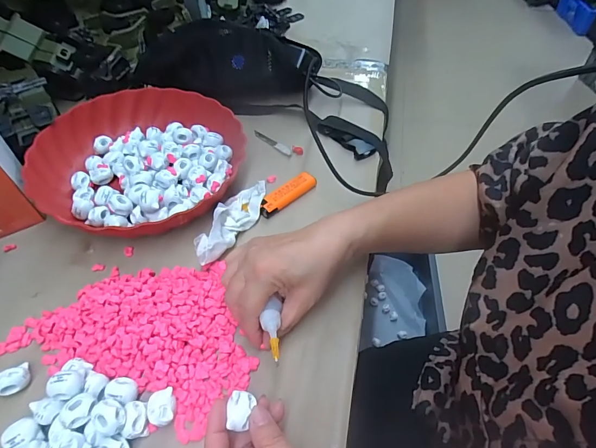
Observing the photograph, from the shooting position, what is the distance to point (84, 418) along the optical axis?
0.910 ft

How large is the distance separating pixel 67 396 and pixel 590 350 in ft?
1.171

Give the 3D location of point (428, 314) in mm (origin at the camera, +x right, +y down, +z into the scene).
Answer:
(387, 268, 1097)

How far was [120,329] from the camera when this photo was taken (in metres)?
0.330

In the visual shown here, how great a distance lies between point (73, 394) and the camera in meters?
0.291

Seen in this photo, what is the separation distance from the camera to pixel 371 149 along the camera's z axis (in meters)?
0.497

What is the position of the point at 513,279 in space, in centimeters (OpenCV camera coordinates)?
(15.4, 4.0, 26.4)

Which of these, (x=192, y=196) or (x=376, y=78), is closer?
(x=192, y=196)

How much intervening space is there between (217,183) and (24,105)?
275mm

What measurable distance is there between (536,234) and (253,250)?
214mm

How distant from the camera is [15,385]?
0.309 meters

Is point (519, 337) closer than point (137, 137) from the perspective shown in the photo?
Yes

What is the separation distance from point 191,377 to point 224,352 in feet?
0.108

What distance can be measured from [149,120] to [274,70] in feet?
0.641

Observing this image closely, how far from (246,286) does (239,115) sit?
0.353 metres

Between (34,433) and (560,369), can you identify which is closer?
(560,369)

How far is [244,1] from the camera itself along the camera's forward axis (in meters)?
0.827

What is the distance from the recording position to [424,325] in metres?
1.091

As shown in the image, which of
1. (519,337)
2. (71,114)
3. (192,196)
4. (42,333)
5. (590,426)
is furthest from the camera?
(71,114)

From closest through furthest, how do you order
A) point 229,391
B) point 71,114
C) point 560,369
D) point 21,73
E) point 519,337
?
point 560,369 < point 519,337 < point 229,391 < point 71,114 < point 21,73

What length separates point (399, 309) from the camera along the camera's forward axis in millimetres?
1143

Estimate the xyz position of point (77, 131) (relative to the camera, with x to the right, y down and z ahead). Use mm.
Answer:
(-291, -122, 489)

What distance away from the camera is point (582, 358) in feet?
0.659
